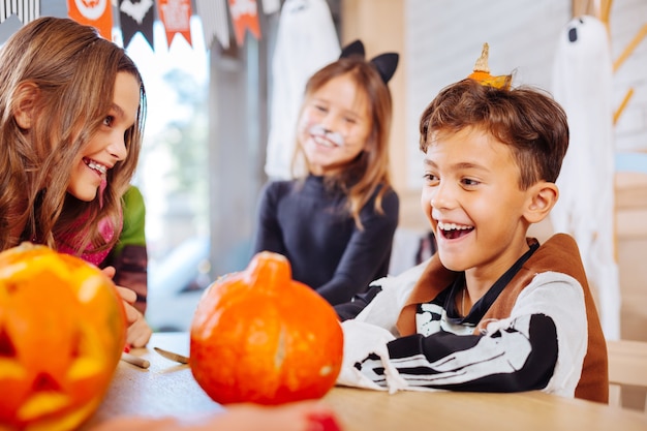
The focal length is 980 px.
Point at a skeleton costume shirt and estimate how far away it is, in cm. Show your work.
Position in the image: (491, 333)
Endpoints: (344, 331), (601, 327)
Apparent span = √((601 − 344)² + (331 − 327)²) = 257 px
True span ≈ 28.4 cm
Distance = focal length × true span ÷ apparent span = 980 × 28.4 ÷ 257 = 108.3 cm
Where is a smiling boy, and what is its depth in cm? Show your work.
Position in the image: (485, 262)
Endpoints: (475, 389), (500, 88)
Apparent span = √((500 − 475)² + (389 − 88)²) = 302 px
True span ≈ 38.3 cm
Distance = focal length × true span ÷ apparent span = 980 × 38.3 ÷ 302 = 124.3 cm
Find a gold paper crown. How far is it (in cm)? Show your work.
Position in the image: (486, 74)
Endpoints: (478, 59), (504, 89)
Apparent span = √((504 − 478)² + (89 − 59)²) = 40 px
True span ≈ 4.9 cm
Distance = focal length × true span ÷ apparent span = 980 × 4.9 ÷ 40 = 120.0 cm
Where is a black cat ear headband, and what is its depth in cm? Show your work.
Position in the image: (377, 61)
Endpoints: (344, 47), (395, 69)
Apparent span = √((395 − 344)² + (69 − 47)²) = 56 px
True span ≈ 11.7 cm
Distance = focal length × true span ÷ apparent span = 980 × 11.7 ÷ 56 = 204.8 cm
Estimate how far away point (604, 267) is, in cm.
196.4
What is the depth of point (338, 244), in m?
2.056
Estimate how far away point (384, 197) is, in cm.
202.3
